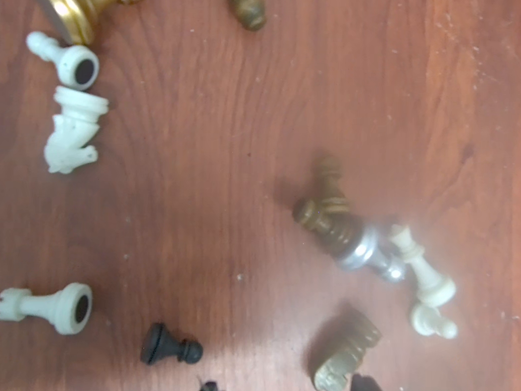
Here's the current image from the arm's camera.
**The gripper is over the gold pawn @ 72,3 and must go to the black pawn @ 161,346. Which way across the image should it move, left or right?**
Right

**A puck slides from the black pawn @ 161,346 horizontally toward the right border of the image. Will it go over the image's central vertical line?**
Yes

